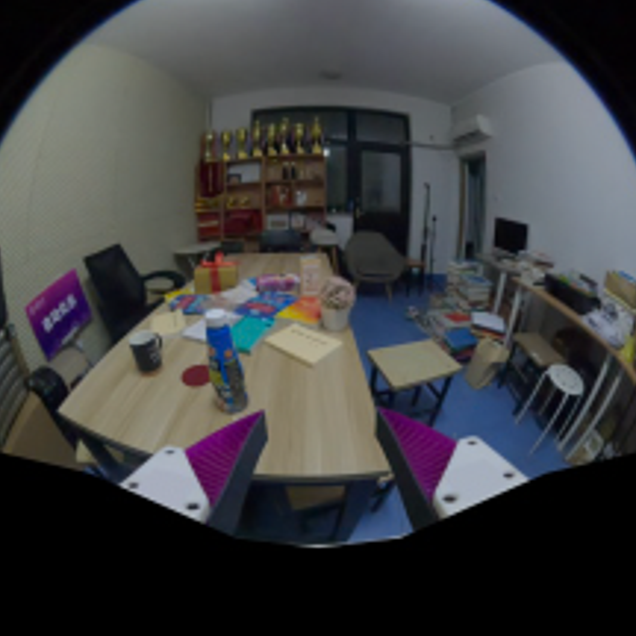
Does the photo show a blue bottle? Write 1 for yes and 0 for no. 1
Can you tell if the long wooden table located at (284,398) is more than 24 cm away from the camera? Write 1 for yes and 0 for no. 1
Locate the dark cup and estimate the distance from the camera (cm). (148,351), 54.9 cm
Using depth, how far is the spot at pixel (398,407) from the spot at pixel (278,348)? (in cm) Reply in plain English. Around 113.1 cm.
